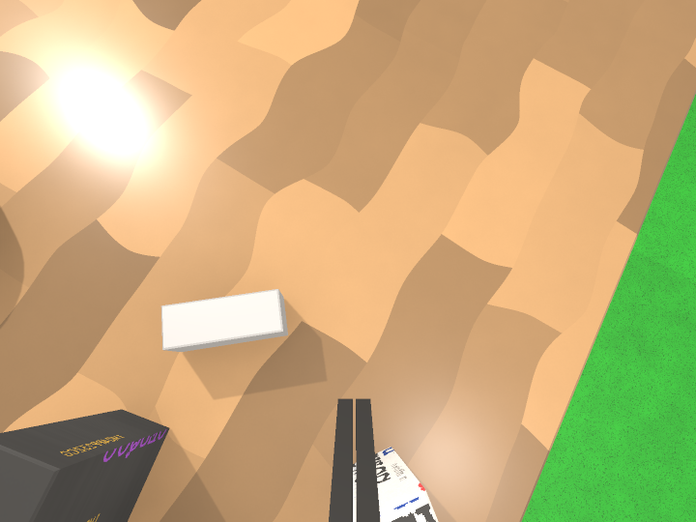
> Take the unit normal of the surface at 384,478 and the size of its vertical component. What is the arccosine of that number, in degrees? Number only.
90
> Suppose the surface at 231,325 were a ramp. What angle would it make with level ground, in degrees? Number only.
0
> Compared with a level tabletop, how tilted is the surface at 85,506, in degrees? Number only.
90
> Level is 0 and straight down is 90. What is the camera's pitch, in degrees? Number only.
74
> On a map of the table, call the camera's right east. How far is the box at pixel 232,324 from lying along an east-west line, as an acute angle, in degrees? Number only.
9
